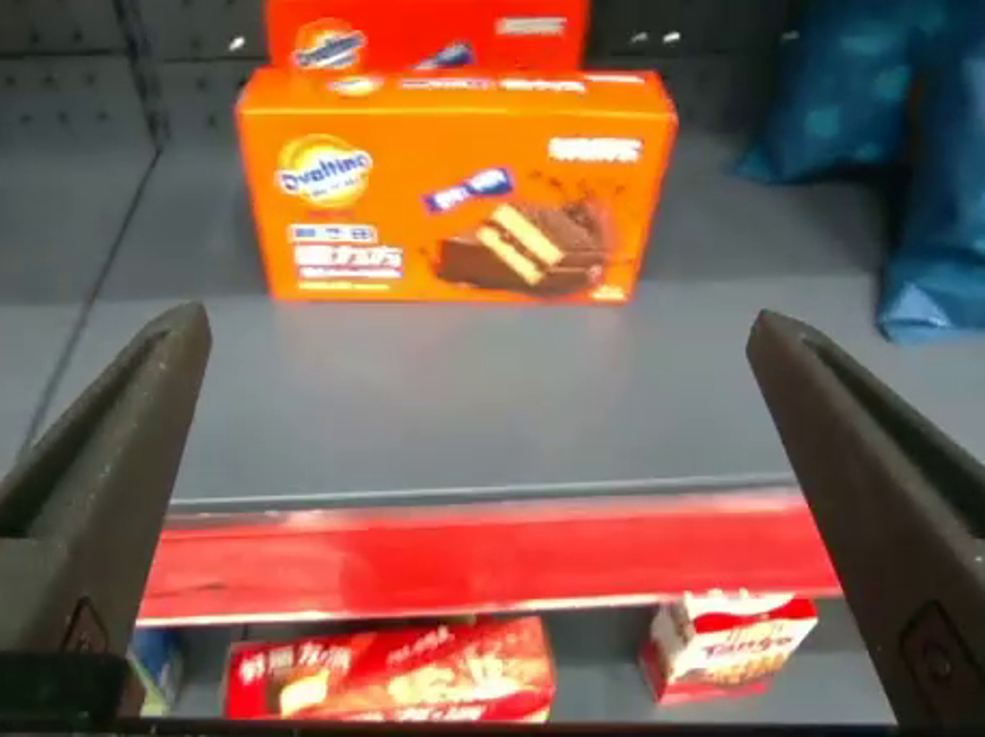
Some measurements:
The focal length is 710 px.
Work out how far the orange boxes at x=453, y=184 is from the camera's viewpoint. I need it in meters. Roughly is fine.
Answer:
Around 0.30 m.
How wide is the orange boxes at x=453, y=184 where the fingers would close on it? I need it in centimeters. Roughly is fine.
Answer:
Around 10 cm across.
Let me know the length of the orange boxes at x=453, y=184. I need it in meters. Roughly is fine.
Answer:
It's about 0.17 m long.
